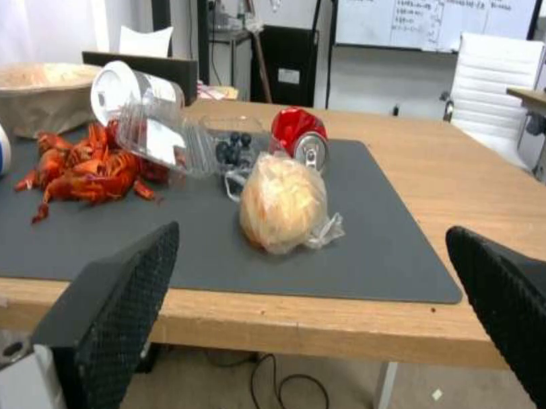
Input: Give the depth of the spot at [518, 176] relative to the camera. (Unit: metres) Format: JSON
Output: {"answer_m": 0.536}
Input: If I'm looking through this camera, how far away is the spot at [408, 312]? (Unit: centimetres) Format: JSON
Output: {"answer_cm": 25.5}
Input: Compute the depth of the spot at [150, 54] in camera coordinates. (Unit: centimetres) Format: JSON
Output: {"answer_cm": 77.9}
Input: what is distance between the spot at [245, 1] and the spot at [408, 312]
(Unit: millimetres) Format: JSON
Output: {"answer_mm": 2619}
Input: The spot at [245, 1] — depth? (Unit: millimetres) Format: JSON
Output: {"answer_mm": 2543}
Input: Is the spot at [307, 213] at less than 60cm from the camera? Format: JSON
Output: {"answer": true}
